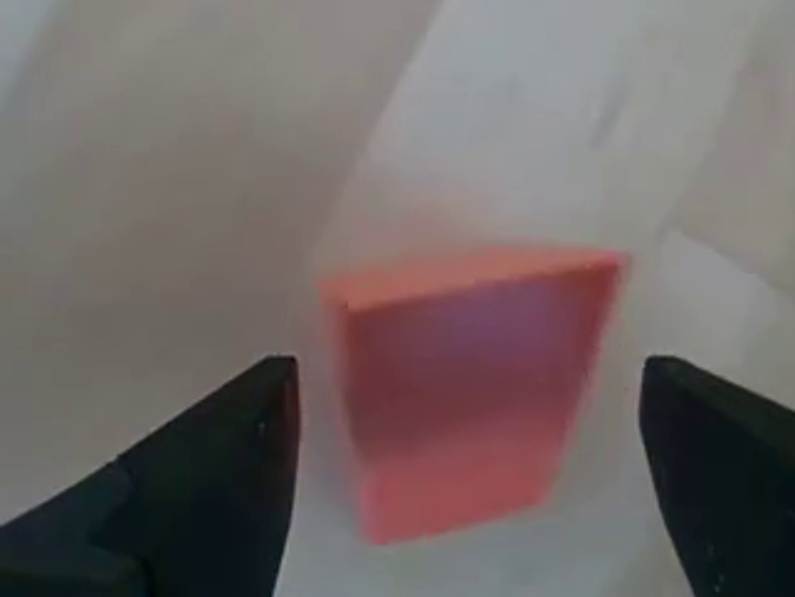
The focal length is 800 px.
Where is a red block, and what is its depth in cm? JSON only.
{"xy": [467, 331], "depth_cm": 10.9}
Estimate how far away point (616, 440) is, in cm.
12.7
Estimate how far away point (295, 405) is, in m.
0.113
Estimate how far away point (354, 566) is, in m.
0.122
